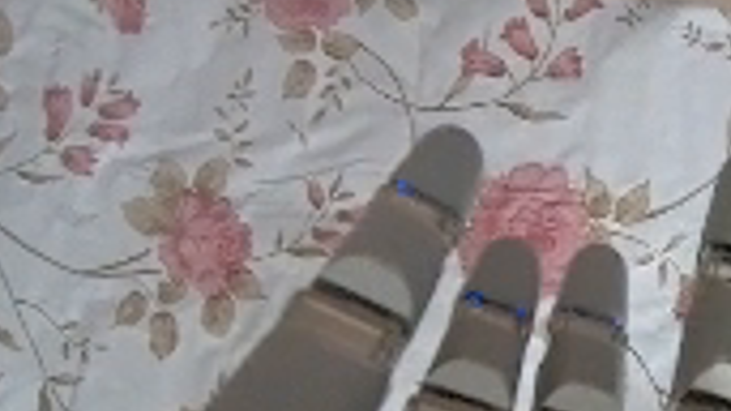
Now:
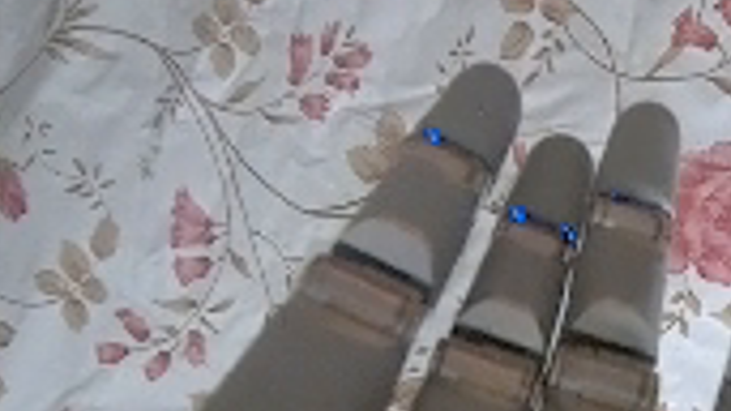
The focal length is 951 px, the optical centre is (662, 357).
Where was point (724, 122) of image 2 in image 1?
[521, 144]
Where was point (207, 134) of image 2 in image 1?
out of view
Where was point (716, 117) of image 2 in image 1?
[513, 141]
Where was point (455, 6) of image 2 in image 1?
[229, 48]
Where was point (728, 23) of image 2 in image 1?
[515, 51]
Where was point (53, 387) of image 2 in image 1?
out of view
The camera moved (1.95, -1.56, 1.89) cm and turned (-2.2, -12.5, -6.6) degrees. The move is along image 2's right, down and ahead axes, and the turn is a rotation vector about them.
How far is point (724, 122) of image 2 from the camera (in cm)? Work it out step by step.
In image 1: (521, 144)
Lens distortion: small, but non-square pixels can throw off triangulation
Estimated depth ≈ 56.5 cm
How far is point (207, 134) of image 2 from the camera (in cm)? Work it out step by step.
In image 1: out of view, so can't triangulate
Estimated depth ≈ 61.6 cm
